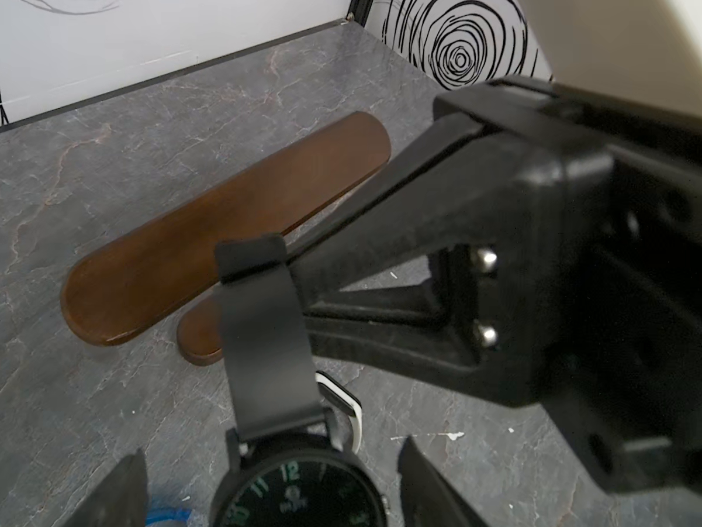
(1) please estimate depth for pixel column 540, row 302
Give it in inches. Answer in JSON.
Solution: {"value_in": 3.9}
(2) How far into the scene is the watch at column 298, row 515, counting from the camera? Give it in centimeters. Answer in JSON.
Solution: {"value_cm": 8.2}
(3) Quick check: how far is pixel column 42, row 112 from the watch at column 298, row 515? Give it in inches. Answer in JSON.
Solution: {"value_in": 21.6}
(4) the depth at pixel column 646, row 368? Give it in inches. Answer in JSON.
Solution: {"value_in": 3.5}
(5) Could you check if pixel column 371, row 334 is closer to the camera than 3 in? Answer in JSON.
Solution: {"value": false}
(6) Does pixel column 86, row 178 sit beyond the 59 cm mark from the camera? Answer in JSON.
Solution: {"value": false}
